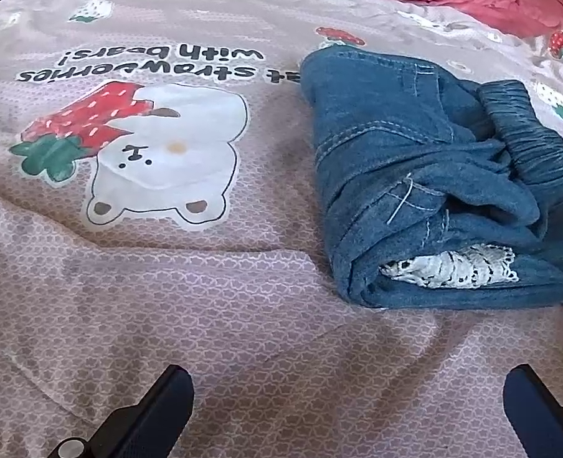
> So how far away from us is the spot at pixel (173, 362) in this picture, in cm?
12.5 centimeters
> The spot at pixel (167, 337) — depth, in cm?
13.0 centimeters
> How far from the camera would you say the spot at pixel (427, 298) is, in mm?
142 millimeters
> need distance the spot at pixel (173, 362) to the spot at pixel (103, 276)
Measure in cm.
4.6 centimeters
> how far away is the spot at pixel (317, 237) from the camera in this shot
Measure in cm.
16.9 centimeters
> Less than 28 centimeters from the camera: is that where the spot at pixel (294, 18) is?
no
